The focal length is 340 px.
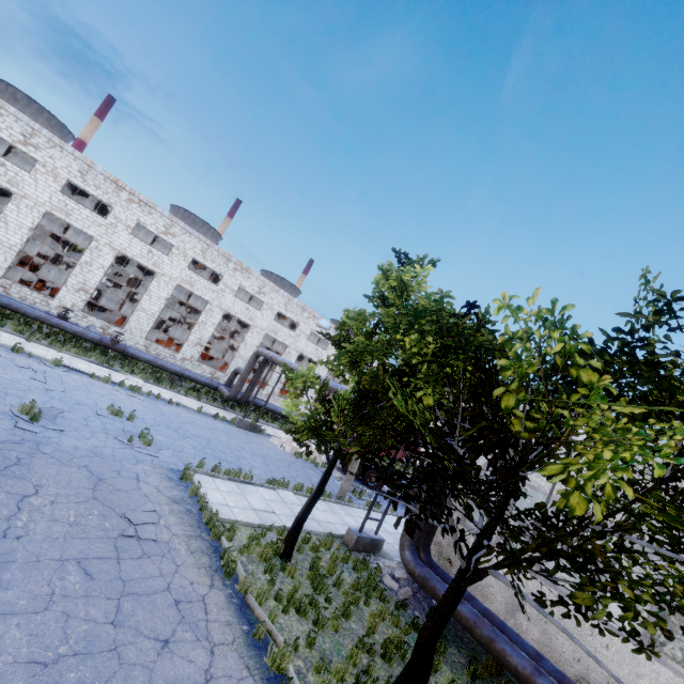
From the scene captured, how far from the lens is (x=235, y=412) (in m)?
26.9

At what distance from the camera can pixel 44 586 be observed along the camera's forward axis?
5.65 metres

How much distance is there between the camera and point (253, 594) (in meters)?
7.91

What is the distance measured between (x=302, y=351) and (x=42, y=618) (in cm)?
3136

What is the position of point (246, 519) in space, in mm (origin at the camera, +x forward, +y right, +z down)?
(11117, -3109, 5784)

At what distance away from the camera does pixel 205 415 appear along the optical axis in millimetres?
21422

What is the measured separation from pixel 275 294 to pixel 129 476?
24633mm

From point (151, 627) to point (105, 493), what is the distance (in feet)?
13.9

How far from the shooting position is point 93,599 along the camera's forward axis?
5855 mm

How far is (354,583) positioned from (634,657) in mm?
7215

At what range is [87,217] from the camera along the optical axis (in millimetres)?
23859

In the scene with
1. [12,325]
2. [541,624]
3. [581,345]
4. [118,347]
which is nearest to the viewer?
[581,345]

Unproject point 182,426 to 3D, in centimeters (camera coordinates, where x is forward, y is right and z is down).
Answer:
(1697, -793, 422)

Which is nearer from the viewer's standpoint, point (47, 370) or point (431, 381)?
point (431, 381)

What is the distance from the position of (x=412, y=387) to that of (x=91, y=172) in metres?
27.9

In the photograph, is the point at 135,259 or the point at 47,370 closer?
the point at 47,370

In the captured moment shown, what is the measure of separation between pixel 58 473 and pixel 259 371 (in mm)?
17317

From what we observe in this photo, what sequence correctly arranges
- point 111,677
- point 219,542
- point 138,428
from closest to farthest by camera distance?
point 111,677
point 219,542
point 138,428

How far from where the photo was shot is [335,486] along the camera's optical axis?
20.1 meters

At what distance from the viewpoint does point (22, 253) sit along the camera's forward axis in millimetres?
35500

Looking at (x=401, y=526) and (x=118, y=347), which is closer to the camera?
(x=401, y=526)

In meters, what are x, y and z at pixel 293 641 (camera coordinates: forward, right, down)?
(6.99, -0.99, 6.13)

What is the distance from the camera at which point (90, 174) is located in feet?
77.3
